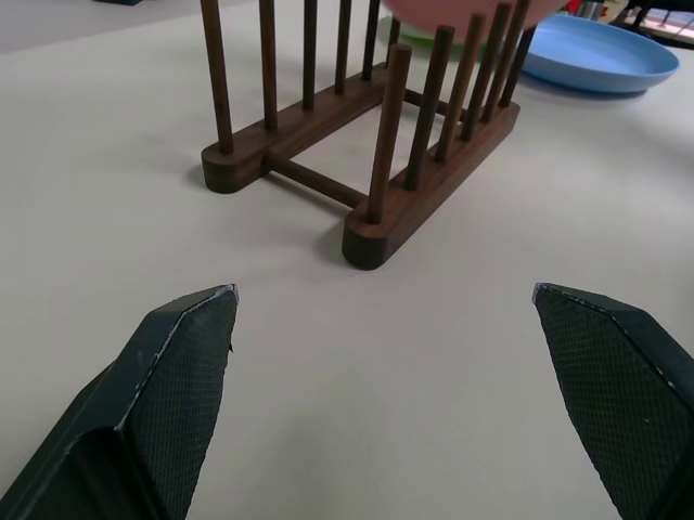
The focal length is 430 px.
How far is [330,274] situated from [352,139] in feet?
0.454

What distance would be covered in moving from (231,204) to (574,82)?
1.141 feet

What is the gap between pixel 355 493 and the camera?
0.124 metres

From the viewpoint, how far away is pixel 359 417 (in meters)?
0.143

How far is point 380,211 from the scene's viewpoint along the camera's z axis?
0.197 meters

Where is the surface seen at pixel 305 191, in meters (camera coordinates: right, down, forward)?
(-0.025, -0.040, 0.250)

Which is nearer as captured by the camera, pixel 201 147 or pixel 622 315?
pixel 622 315

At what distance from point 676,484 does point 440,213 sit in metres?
0.193

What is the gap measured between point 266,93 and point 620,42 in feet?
1.515

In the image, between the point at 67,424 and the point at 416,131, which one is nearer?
the point at 67,424

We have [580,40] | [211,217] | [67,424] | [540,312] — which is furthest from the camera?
[580,40]

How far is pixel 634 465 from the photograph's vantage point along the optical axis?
0.068 meters

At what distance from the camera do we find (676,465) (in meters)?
0.060

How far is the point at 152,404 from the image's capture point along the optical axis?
62 mm

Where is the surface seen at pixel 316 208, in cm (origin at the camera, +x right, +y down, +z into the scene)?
(-1.8, -2.9, 23.9)

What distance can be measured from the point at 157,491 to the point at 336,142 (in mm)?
263

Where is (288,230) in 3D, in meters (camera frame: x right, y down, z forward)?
(-0.030, -0.016, 0.223)

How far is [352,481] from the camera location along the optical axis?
12.6 centimetres

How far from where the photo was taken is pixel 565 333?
91 millimetres

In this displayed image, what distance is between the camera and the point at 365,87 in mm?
329

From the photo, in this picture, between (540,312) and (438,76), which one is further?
(438,76)

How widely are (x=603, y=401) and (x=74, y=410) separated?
8.7 centimetres

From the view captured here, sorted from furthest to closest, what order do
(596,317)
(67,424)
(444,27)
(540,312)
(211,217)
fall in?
(211,217), (444,27), (540,312), (596,317), (67,424)
